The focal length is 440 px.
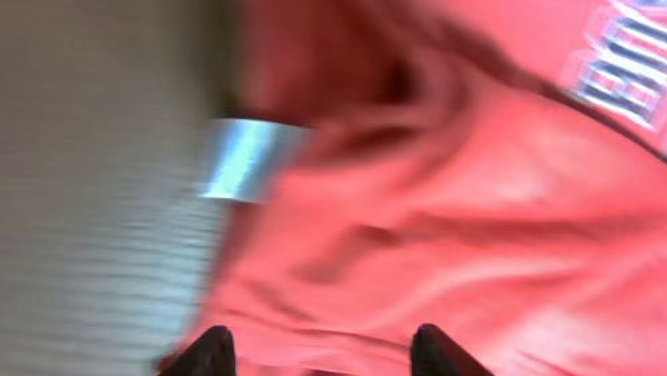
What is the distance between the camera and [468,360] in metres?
0.074

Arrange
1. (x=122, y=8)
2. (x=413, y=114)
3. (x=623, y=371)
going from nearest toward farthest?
(x=122, y=8) → (x=413, y=114) → (x=623, y=371)

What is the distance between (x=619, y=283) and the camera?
0.208m

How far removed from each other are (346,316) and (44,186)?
12.9 centimetres

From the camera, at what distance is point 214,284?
0.175 meters

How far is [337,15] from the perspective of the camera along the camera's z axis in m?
0.164

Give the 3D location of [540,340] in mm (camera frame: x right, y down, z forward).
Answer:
(99, 73, 207)

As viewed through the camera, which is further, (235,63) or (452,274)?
(452,274)

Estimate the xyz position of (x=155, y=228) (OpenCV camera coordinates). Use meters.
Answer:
(-0.069, 0.016, 0.167)

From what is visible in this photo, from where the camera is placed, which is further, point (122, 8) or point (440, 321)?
point (440, 321)

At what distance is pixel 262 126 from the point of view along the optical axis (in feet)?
0.548

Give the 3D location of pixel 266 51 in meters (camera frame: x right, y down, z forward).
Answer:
(-0.025, -0.051, 0.162)

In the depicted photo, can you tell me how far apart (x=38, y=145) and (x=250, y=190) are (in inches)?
3.09

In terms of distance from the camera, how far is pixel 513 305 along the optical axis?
20.1 cm

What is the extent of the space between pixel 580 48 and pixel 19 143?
0.223 metres

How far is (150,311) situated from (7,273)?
54 millimetres

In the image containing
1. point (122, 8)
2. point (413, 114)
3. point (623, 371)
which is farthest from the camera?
point (623, 371)

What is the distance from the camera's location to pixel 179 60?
6.22 inches

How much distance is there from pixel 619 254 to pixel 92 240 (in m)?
0.231

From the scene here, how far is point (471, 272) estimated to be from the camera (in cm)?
19.3

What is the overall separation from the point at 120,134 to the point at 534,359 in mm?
208

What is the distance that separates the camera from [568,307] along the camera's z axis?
8.10 inches

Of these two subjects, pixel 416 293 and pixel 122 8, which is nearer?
pixel 122 8
